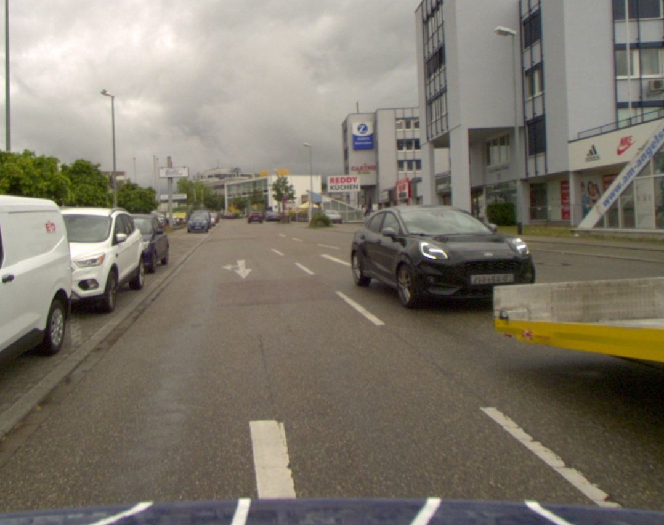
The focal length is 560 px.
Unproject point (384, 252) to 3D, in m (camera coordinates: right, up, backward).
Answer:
(0.79, 0.19, -9.28)

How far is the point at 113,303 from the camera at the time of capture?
881cm

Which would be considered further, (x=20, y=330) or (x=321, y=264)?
(x=321, y=264)

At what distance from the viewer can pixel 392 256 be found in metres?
8.94

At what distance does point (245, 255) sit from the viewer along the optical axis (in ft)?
66.4

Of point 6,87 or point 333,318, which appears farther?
point 6,87

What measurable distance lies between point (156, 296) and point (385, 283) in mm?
4875

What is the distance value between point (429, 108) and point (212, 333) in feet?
123

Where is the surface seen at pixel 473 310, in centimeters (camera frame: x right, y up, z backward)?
(182, -61, -792)

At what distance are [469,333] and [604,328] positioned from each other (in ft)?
6.17

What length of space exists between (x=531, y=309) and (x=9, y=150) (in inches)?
515

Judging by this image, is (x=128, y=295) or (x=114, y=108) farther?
(x=114, y=108)

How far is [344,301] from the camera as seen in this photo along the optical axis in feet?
33.0

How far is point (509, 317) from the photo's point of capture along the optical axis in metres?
5.74

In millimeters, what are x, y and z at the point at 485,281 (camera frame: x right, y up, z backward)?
(1955, -230, -7830)

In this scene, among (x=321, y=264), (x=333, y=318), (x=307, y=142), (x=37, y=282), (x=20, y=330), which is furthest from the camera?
(x=307, y=142)

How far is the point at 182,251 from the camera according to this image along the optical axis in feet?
74.6

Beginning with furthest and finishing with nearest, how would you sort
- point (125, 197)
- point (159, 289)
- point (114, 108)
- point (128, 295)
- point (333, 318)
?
point (125, 197) → point (114, 108) → point (159, 289) → point (128, 295) → point (333, 318)

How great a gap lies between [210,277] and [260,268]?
7.00ft

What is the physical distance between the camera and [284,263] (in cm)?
1717

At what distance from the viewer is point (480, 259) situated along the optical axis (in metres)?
7.93

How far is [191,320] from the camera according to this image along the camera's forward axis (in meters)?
8.66

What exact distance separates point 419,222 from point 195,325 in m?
5.10
